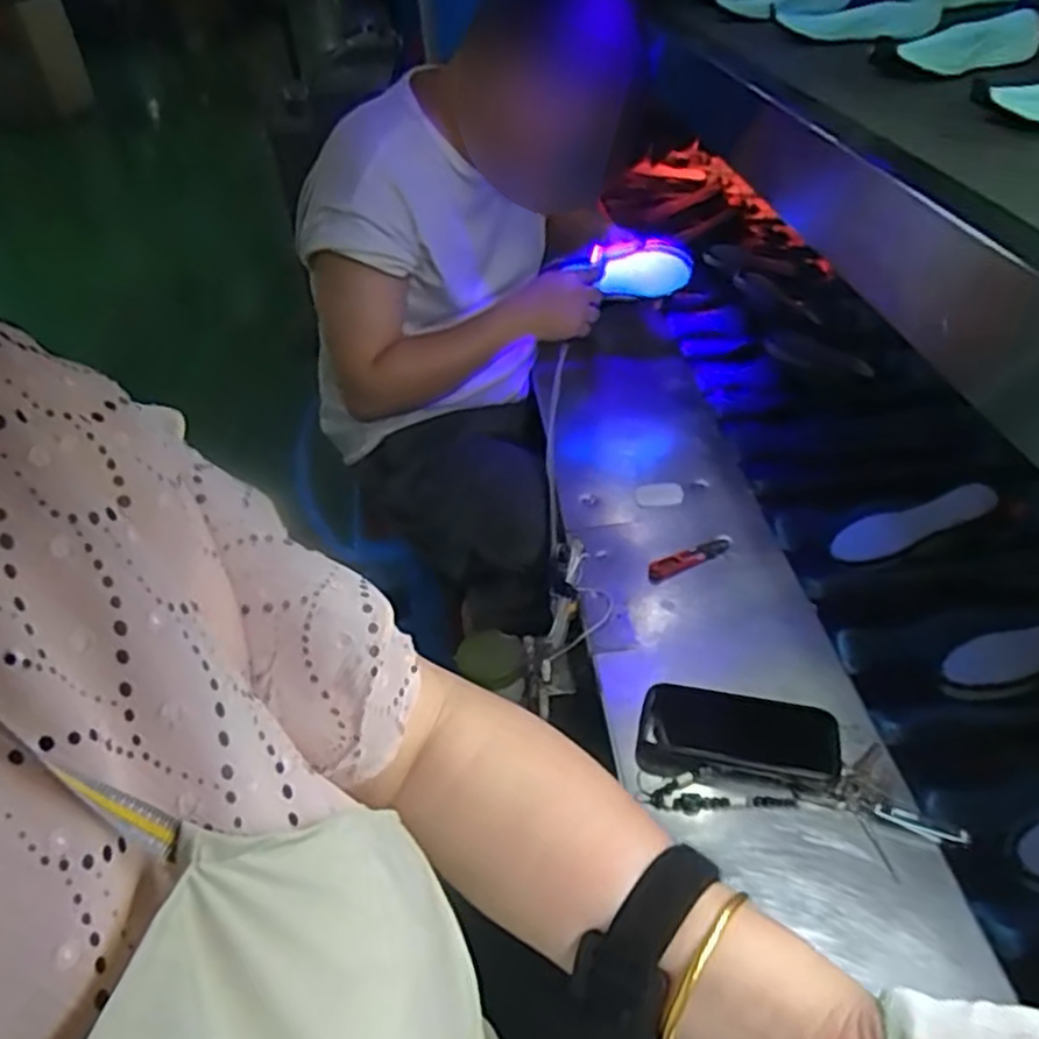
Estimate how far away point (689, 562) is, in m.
0.87
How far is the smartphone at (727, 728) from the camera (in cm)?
68.6
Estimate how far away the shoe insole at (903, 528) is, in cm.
90.8
